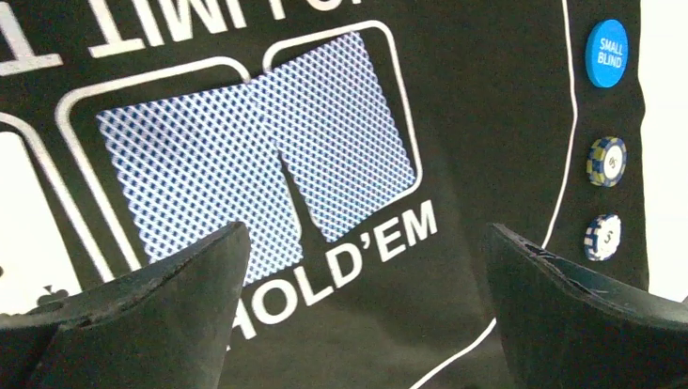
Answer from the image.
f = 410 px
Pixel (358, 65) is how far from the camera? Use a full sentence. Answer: The distance between the lens and pixel (358, 65) is 20.0 cm.
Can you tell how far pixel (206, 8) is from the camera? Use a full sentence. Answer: Pixel (206, 8) has a depth from the camera of 16.3 cm.
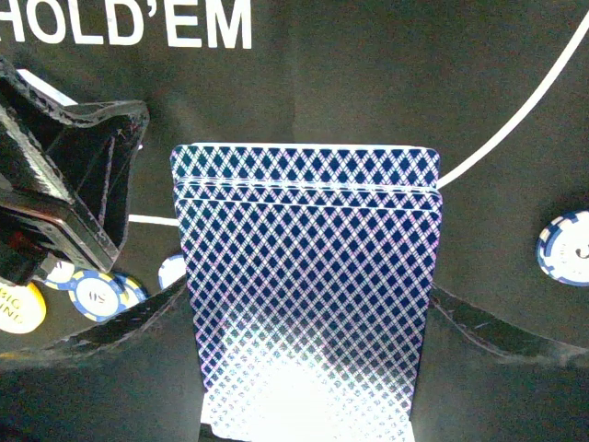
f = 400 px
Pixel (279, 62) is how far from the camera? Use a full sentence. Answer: The distance between the lens and pixel (279, 62) is 18.8 cm.
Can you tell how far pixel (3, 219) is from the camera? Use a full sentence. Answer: Pixel (3, 219) has a depth from the camera of 14.3 cm.
